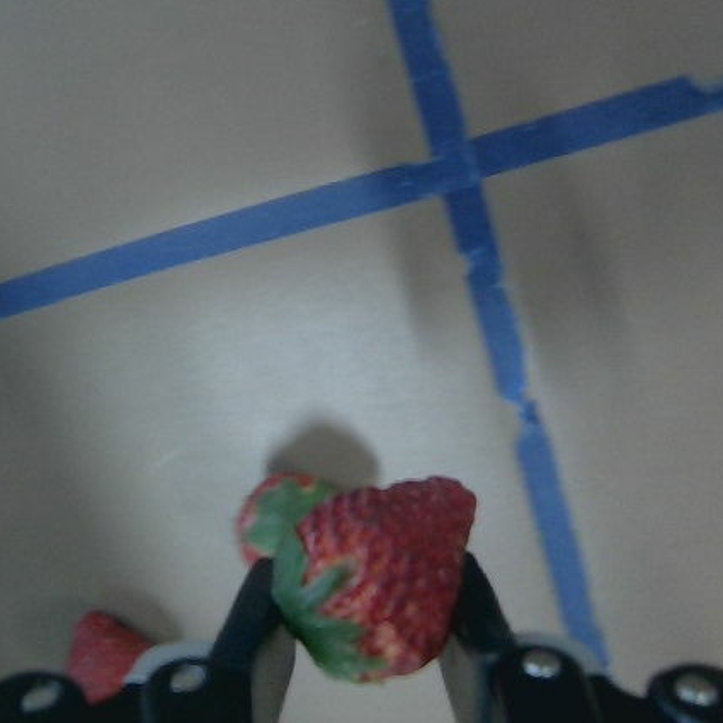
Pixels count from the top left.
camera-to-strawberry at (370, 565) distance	0.127 m
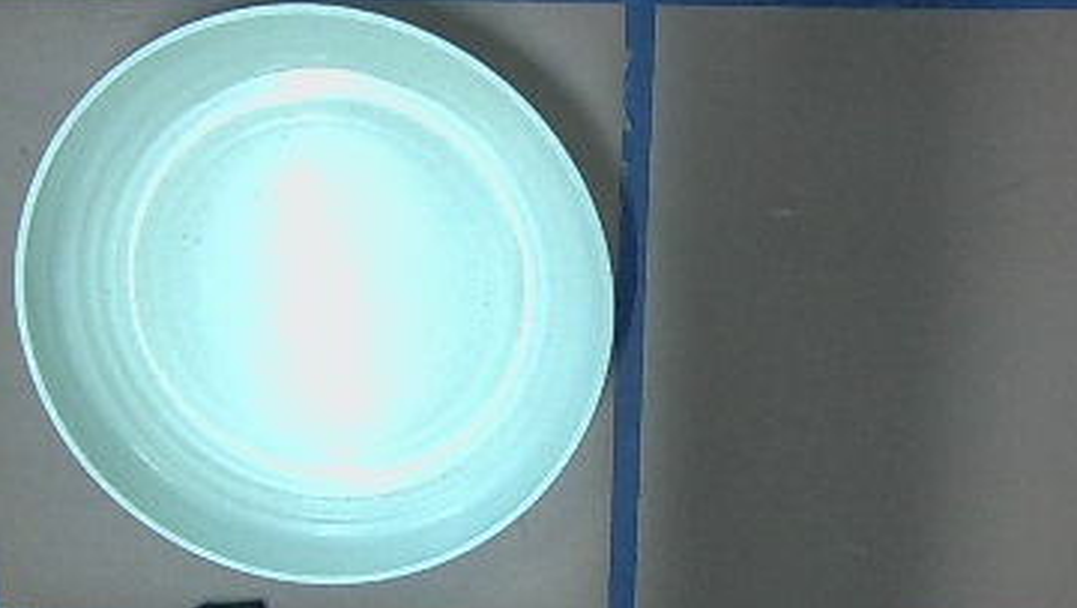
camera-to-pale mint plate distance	0.474 m
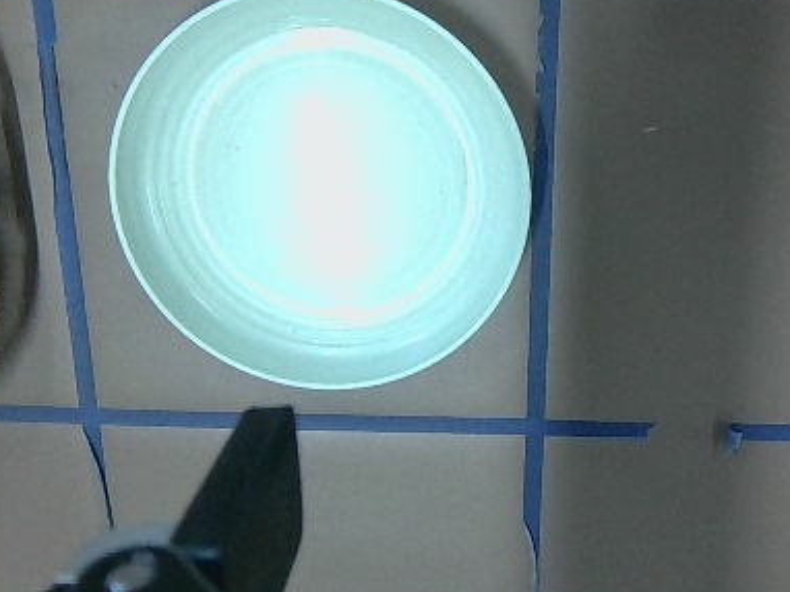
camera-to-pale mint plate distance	0.470 m
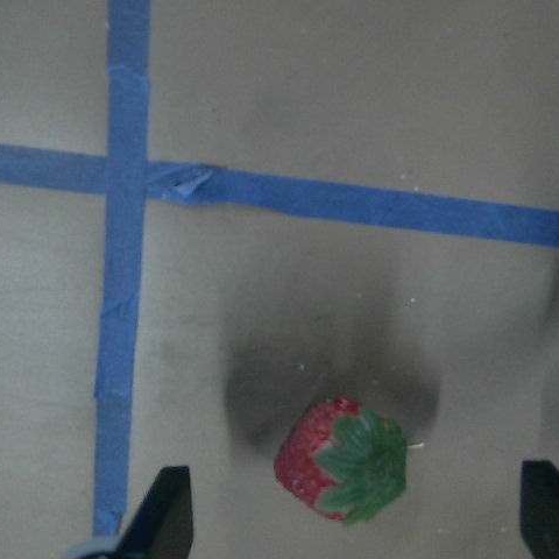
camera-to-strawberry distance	0.135 m
